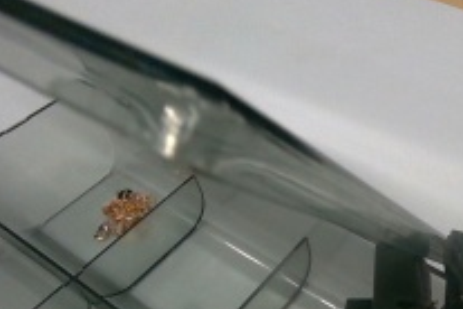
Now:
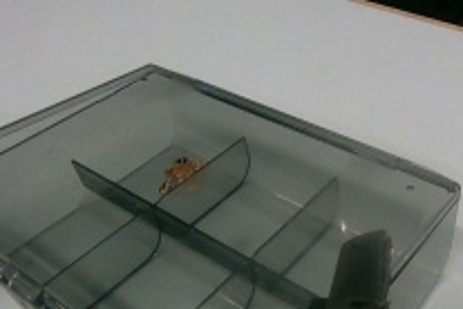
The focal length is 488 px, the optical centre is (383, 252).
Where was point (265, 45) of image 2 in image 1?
[233, 30]
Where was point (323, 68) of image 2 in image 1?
[301, 61]
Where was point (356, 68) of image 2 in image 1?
[341, 62]
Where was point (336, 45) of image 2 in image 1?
[318, 30]
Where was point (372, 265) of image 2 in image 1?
on the gripper
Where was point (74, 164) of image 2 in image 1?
out of view
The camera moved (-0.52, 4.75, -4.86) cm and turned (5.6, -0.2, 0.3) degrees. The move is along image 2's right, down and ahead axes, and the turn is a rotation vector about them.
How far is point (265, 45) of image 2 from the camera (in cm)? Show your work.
Same point in image 1: (233, 30)
Lens distortion: small
With the camera's turn undone = (233, 30) rotated by (-5.6, 0.2, -0.3) degrees = (240, 86)
Shift in y = 86 - 45 = 41 px
Pixels from centre = 86 - 252 = -166 px
Depth = (focal length × move down - pixels from centre × move ahead) / shift = (488 × 4.75 - (-166) × (-4.86)) / 41 = (2318 - 806.76) / 41 = 1511.24 / 41 = 36.9 cm
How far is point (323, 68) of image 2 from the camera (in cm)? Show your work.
Same point in image 1: (301, 61)
Lens distortion: small
With the camera's turn undone = (301, 61) rotated by (-5.6, 0.2, -0.3) degrees = (305, 115)
Shift in y = 115 - 68 = 47 px
Pixels from centre = 115 - 252 = -137 px
Depth = (focal length × move down - pixels from centre × move ahead) / shift = (488 × 4.75 - (-137) × (-4.86)) / 47 = (2318 - 665.82) / 47 = 1652.18 / 47 = 35.2 cm
